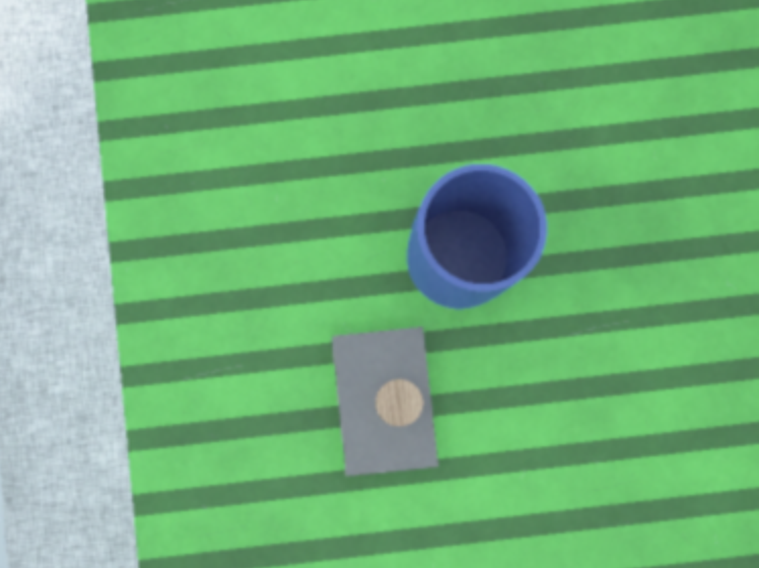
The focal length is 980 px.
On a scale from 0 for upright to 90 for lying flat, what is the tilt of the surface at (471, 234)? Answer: 90 deg
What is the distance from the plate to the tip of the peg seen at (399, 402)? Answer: 6mm
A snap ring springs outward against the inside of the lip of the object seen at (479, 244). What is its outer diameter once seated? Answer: 74mm
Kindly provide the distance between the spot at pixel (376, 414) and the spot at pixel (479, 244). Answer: 148mm
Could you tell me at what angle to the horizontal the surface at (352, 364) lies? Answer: 0 deg
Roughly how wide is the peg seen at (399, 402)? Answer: 33mm
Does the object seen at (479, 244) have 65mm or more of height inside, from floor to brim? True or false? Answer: True
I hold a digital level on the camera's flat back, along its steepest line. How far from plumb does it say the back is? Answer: 80 deg
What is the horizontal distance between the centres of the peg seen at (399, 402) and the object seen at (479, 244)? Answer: 118mm
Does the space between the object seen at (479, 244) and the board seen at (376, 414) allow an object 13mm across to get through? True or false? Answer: True
